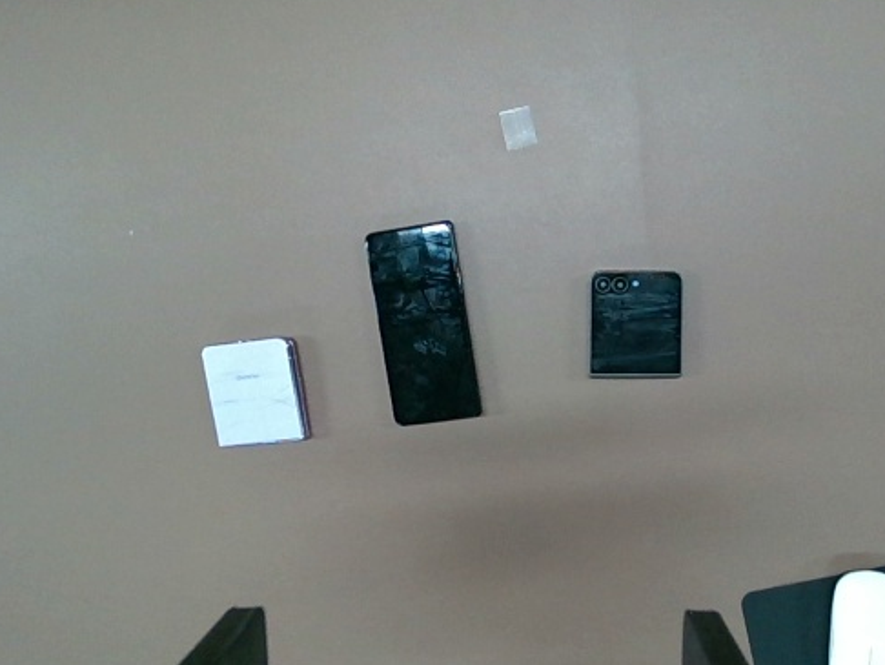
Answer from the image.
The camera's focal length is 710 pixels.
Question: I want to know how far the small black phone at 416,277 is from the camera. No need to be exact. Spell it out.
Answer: five hundred fifty-seven millimetres

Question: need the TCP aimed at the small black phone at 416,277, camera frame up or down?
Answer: up

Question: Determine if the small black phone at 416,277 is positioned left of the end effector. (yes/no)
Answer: yes

